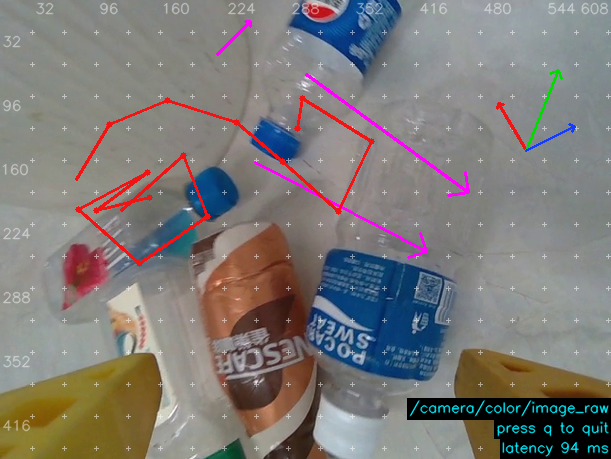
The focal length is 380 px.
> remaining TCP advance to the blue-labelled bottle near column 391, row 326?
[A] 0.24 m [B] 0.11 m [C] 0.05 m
C
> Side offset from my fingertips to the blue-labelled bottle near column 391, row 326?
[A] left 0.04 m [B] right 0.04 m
B
